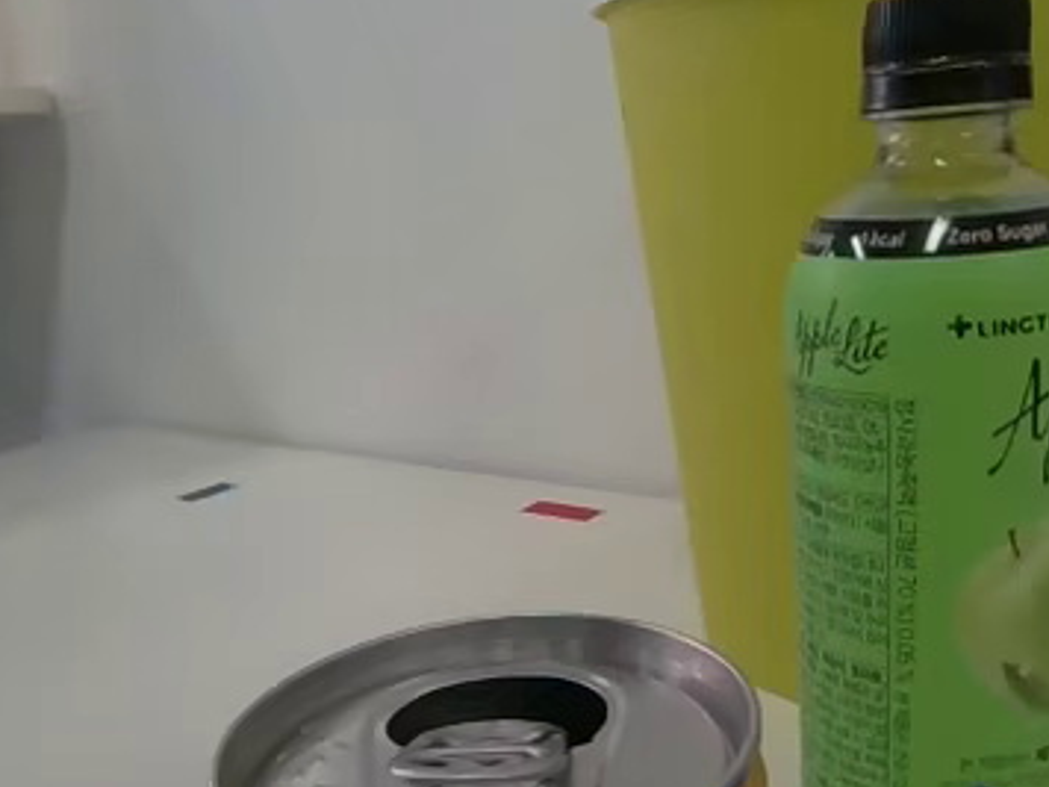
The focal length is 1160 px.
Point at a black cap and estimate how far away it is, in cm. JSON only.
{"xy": [965, 42], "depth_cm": 20.5}
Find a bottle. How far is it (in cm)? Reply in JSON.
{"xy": [950, 358], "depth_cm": 20.4}
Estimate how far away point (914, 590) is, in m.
0.219
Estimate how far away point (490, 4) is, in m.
0.578
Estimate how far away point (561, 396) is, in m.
0.628
